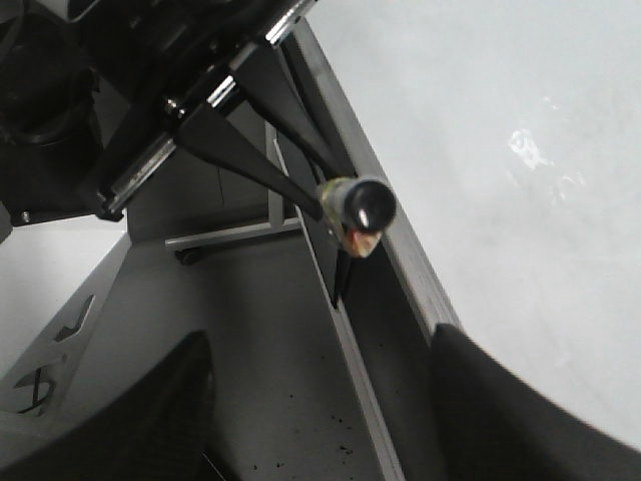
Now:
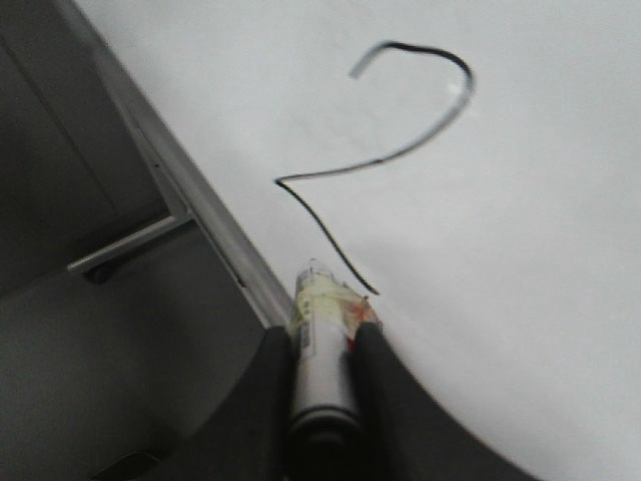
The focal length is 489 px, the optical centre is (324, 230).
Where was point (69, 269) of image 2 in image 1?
[166, 243]
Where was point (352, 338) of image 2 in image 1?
on the gripper
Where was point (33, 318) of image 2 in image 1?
[121, 277]
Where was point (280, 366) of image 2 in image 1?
on the gripper
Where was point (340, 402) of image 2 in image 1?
moved
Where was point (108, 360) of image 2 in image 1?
[174, 336]
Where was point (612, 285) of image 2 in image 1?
out of view
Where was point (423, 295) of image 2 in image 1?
[617, 368]
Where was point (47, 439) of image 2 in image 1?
[101, 391]
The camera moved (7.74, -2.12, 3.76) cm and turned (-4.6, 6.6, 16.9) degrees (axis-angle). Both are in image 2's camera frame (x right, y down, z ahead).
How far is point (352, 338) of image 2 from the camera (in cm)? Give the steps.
Match in image 1: it moves with the camera, so can't triangulate
Depth ≈ 11.1 cm
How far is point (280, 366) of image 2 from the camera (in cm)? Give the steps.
Match in image 1: it moves with the camera, so can't triangulate
Depth ≈ 9.2 cm
